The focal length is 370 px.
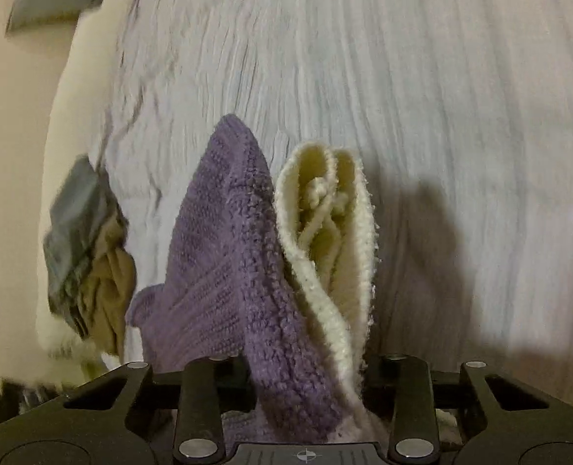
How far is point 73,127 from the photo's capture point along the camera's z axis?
0.99m

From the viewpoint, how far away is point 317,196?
0.11 m

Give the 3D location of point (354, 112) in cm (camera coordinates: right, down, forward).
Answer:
(3.4, -6.2, 17.9)

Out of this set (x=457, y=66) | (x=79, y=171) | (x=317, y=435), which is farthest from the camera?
(x=79, y=171)

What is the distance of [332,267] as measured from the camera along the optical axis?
4.40 inches

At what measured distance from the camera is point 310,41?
207 millimetres

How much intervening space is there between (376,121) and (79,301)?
76.8cm

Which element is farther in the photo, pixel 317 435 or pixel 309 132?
pixel 309 132

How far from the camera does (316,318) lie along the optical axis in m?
0.10

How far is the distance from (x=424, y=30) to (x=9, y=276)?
4.620 ft

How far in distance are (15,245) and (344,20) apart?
133.4 cm

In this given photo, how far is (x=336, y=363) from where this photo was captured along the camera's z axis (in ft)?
0.30

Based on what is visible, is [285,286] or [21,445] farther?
[285,286]

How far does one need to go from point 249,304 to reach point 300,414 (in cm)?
3.3

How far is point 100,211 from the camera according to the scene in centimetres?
65.2

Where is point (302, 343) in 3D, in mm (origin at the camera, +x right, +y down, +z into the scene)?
(4, 29, 93)

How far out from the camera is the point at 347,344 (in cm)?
9.2

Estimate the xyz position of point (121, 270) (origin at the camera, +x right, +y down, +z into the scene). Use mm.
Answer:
(-293, 64, 605)

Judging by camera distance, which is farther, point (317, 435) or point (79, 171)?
point (79, 171)

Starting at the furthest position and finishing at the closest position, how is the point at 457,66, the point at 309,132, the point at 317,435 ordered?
the point at 309,132 → the point at 457,66 → the point at 317,435

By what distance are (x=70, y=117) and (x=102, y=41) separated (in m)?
0.27

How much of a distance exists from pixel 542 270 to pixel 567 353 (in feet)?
0.10

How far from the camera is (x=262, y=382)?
91 millimetres
